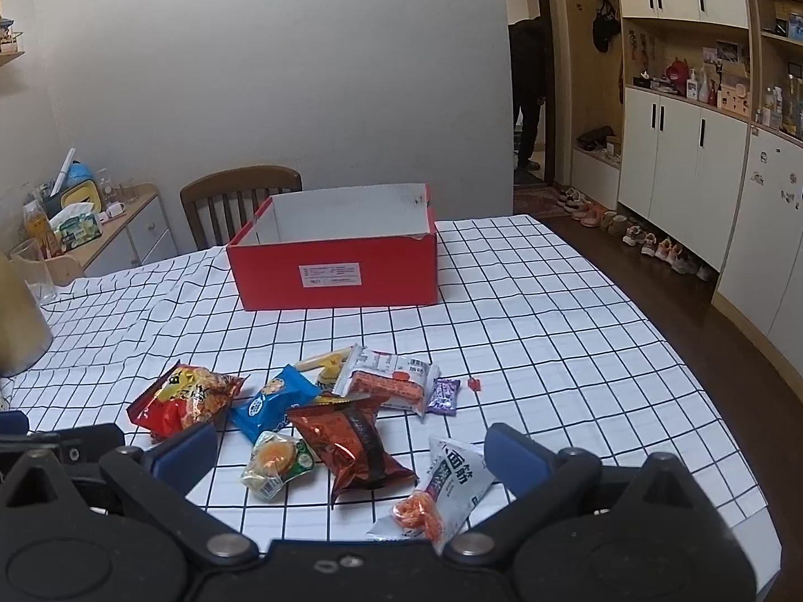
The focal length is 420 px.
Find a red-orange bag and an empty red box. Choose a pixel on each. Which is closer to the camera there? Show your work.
Red-orange bag: pixel (182, 398), depth ≈ 40.2 cm
Empty red box: pixel (337, 276), depth ≈ 54.8 cm
Compare the depths: 40.2 < 54.8
Closer to the camera: red-orange bag
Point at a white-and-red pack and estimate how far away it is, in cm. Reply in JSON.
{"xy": [390, 381], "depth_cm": 40.6}
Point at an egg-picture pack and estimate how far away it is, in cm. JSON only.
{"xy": [277, 464], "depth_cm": 34.2}
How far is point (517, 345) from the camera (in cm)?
47.3
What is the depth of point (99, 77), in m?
1.033
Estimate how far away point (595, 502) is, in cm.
7.7
